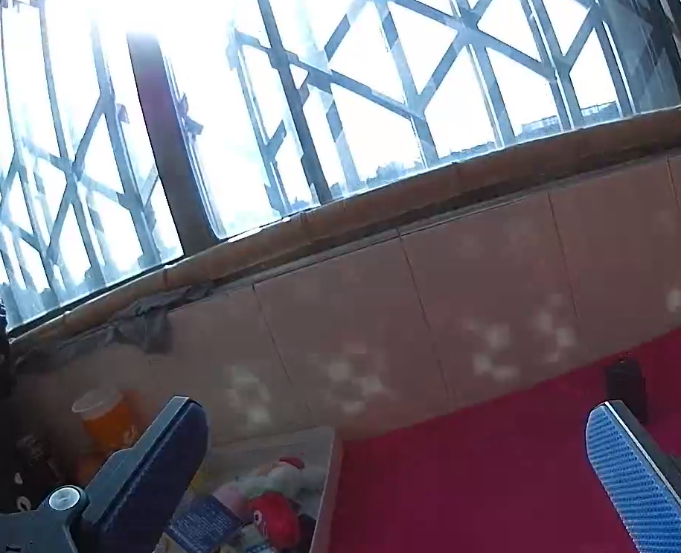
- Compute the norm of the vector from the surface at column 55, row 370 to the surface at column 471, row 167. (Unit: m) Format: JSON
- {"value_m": 0.720}
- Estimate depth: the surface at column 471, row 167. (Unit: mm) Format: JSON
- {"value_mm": 575}
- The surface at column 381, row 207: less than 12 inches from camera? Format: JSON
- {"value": false}
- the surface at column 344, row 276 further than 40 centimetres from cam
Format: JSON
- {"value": true}
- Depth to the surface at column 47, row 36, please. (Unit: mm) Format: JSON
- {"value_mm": 732}
